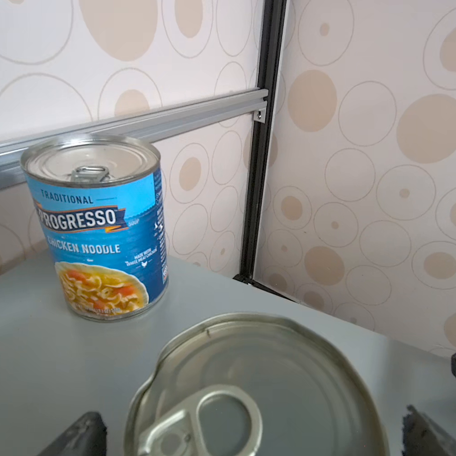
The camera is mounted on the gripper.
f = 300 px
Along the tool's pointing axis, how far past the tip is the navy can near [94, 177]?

Roughly 0.120m ahead of the tips.

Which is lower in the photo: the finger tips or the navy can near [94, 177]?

The finger tips are lower in the photo.

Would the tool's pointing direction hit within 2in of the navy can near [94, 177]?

No

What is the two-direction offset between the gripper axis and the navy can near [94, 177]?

You'd move 0.093m left and 0.045m up.

